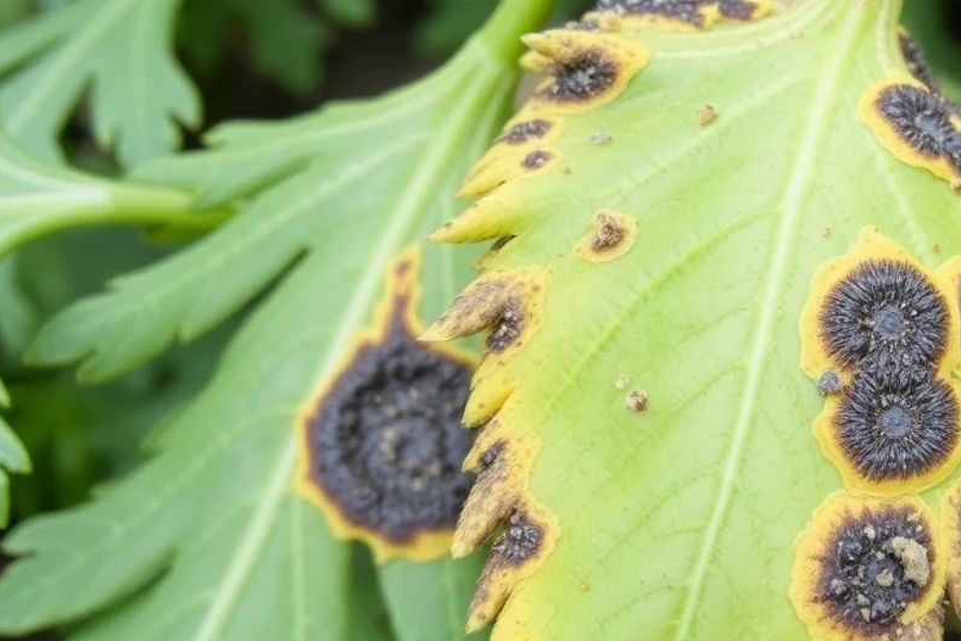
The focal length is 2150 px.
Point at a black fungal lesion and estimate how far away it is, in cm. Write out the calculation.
Position in the image: (391, 433)
Opposite edges: (385, 547), (404, 260)
Size in pixels = sqrt((404 - 385)^2 + (547 - 260)^2) = 288 px
Actual size ≈ 2.8 cm
Distance from the camera = focal length * actual size / size in pixels = 2150 * 2.8 / 288 = 20.9 cm
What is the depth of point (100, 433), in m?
0.273
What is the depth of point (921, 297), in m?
0.175
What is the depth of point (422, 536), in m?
0.208
